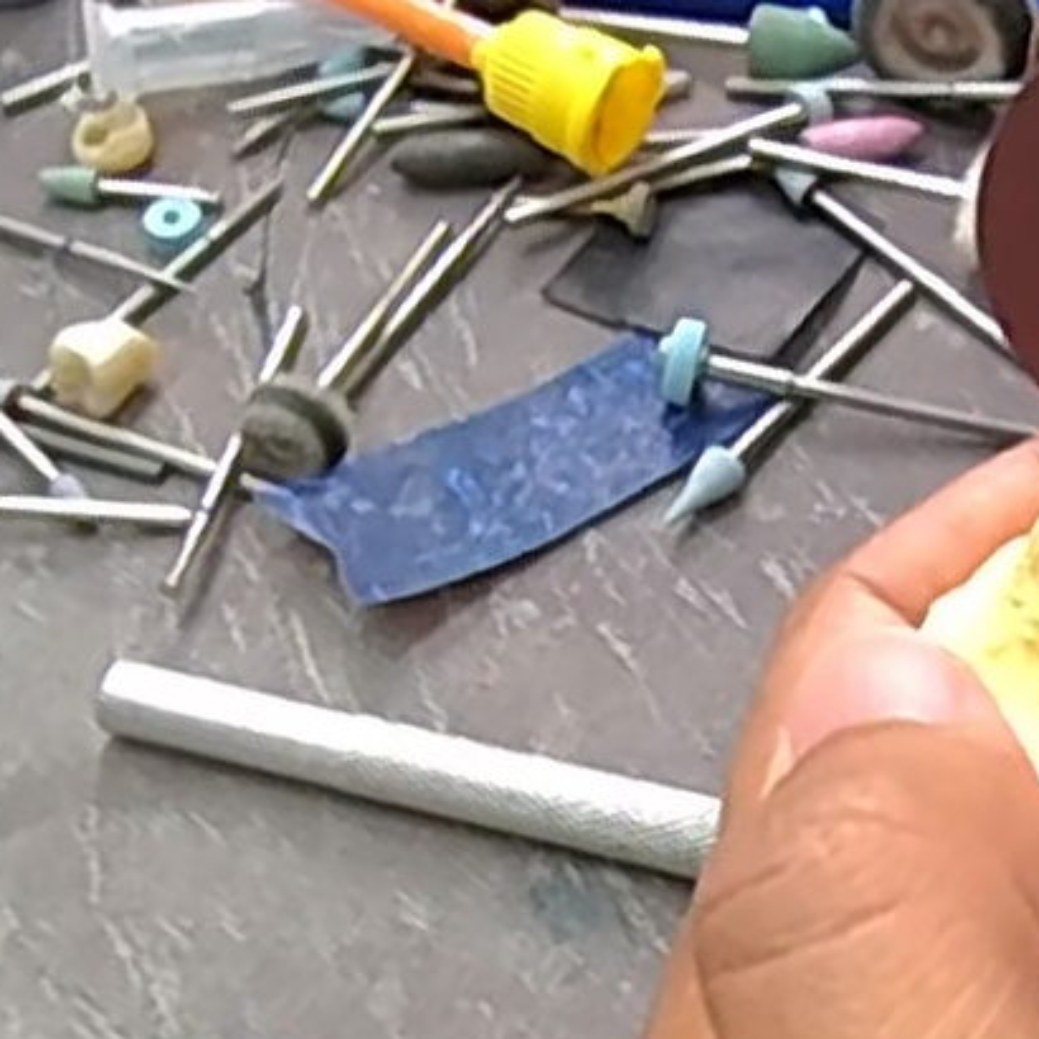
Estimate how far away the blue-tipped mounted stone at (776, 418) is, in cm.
22.0
